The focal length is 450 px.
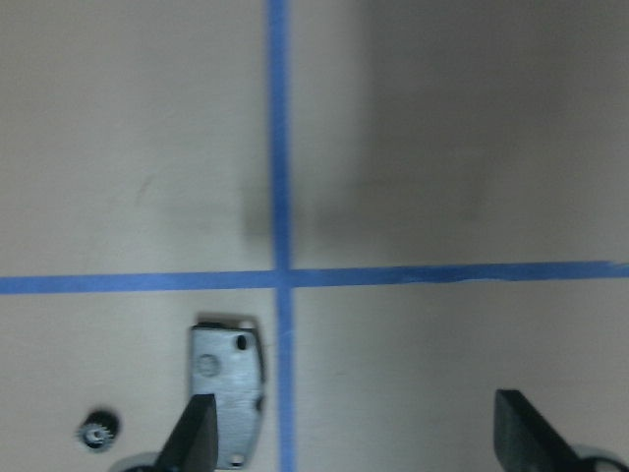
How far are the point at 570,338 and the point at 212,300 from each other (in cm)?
20.6

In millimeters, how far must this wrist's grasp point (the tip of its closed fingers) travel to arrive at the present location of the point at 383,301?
100

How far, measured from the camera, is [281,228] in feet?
0.803

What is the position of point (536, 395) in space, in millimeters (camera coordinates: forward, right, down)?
(270, 129, 96)

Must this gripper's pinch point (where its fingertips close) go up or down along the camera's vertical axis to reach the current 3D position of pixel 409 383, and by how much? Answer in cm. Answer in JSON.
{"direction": "down", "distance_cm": 2.9}

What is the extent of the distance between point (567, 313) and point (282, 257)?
0.538 feet

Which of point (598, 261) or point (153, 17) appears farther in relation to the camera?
point (598, 261)

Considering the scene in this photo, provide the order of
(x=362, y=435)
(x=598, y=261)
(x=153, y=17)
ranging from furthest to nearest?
1. (x=362, y=435)
2. (x=598, y=261)
3. (x=153, y=17)

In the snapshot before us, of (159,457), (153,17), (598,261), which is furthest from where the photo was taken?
(598,261)

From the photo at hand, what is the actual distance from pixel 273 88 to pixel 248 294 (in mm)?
111

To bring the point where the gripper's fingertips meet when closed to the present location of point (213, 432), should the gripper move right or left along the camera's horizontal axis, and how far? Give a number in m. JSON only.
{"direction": "left", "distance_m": 0.045}

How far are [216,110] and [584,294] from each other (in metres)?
0.224

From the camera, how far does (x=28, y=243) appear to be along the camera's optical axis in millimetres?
247

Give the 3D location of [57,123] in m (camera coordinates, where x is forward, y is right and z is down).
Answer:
(0.231, -0.133, -0.057)

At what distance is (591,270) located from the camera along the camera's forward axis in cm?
25.1

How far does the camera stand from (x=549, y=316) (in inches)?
10.14

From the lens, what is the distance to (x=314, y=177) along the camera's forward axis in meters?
0.238

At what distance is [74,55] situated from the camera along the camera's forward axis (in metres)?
0.223

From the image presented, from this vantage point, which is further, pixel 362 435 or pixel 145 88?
pixel 362 435

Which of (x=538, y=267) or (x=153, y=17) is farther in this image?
(x=538, y=267)

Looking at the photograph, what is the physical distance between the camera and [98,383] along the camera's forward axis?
26.7 cm

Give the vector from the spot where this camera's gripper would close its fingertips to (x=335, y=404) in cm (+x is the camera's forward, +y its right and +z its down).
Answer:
(11.1, -0.2, 4.3)

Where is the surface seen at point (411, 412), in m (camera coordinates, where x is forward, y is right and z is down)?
(0.273, 0.055, 0.107)

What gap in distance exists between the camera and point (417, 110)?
23.0 cm

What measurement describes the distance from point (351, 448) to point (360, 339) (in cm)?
7.4

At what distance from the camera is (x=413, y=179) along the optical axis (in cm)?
23.8

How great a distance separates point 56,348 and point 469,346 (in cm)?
23.8
